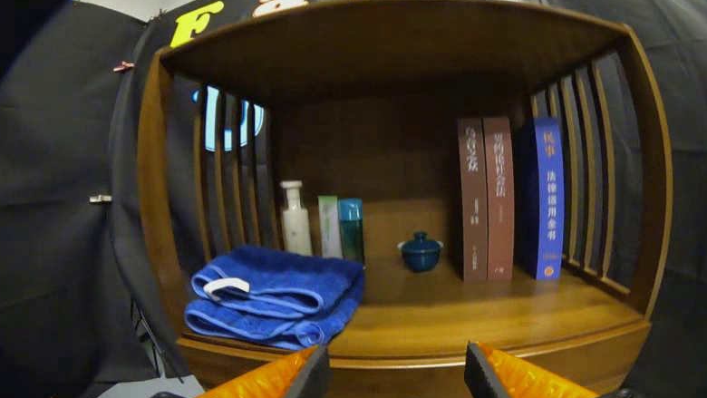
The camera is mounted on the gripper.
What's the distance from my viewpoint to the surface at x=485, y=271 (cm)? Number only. 38.2
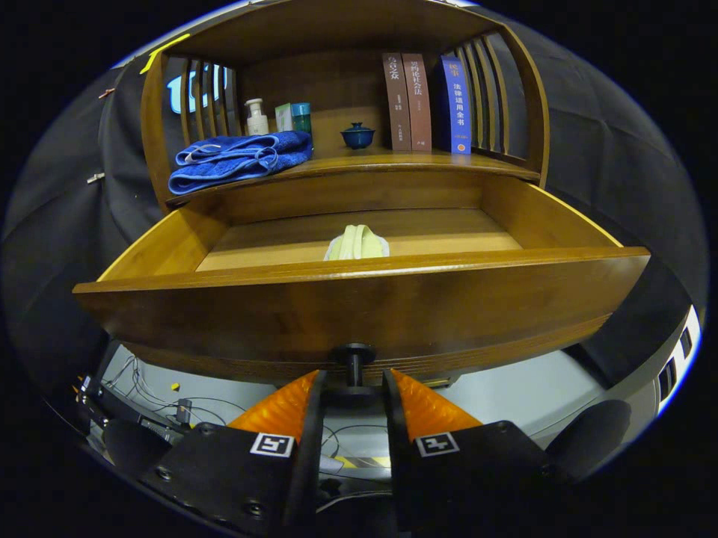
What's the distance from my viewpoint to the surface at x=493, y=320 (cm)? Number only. 12.3
